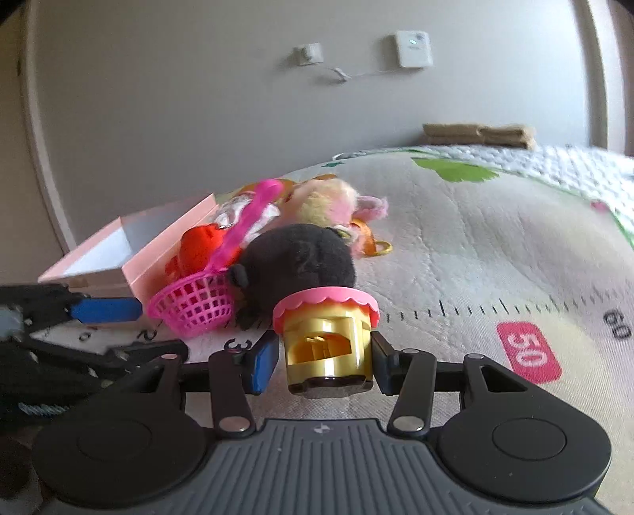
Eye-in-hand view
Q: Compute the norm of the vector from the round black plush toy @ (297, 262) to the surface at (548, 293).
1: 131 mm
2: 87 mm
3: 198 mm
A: 3
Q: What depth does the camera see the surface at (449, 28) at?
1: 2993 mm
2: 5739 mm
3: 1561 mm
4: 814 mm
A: 4
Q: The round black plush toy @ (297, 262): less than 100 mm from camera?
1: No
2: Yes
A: 1
